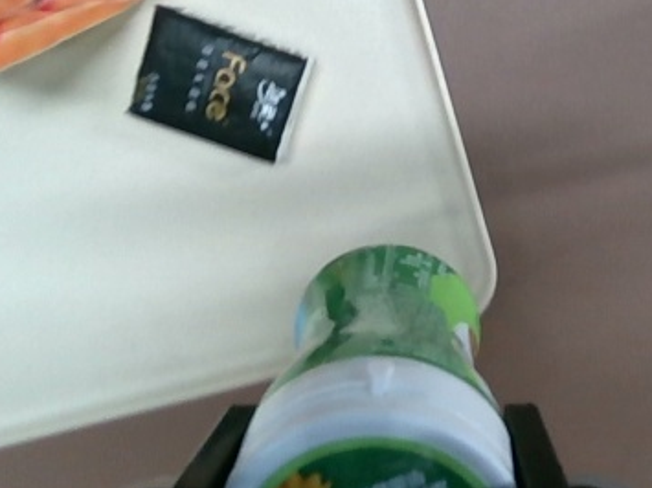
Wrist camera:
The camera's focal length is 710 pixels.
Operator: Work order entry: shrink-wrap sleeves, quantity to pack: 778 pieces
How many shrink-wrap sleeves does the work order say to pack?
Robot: The work order says to pack 778 pieces.
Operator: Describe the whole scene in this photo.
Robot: A gripper with black fingers holds a green and white container near the corner of a pale cream tray. A small black packet with gold and white print lies on the tray, and part of an orange item shows at the top left. The surface beyond the tray is a dull brownish colour.
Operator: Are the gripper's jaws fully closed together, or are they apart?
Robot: Apart, around an object
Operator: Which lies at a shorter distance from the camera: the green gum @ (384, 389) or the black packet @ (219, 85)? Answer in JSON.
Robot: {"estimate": "green gum"}
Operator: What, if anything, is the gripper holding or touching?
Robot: The gripper is holding a green and white plastic container with a white lid.
